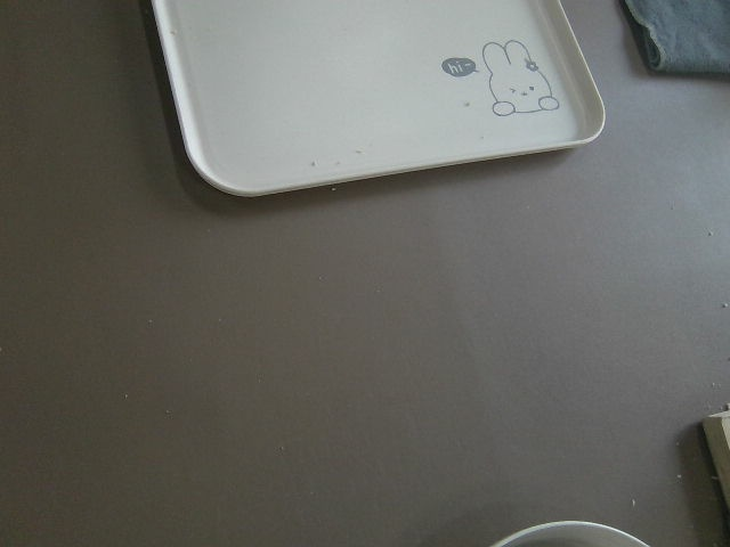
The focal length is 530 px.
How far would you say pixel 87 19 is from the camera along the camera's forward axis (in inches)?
12.69

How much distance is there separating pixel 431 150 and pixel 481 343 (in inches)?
5.28

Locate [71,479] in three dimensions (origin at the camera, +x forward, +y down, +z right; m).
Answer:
(0.253, 0.097, -0.141)

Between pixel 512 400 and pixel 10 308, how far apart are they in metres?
0.283

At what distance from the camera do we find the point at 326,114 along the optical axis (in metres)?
0.348

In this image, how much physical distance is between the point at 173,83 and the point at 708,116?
0.431 m

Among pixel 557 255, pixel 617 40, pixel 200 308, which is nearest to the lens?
pixel 200 308

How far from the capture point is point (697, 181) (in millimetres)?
427

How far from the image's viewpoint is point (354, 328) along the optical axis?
12.34 inches

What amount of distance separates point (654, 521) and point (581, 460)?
0.061 metres

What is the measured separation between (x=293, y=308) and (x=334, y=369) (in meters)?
0.043

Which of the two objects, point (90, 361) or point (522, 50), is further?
point (522, 50)

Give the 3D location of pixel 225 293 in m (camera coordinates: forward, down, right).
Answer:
(0.298, 0.009, -0.079)

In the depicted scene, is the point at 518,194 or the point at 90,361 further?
the point at 518,194

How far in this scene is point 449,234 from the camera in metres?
0.350

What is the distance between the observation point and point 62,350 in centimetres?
26.8

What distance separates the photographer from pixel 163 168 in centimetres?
30.9

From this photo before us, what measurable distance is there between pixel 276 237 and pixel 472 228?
0.431 ft

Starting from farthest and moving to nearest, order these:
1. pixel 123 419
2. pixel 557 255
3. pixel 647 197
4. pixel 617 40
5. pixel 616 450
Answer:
1. pixel 617 40
2. pixel 647 197
3. pixel 557 255
4. pixel 616 450
5. pixel 123 419

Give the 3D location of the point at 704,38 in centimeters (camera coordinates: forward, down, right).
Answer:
(46.4, -21.0, 29.8)

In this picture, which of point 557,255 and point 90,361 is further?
point 557,255

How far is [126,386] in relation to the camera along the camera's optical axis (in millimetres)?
271

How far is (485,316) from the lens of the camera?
0.339 m
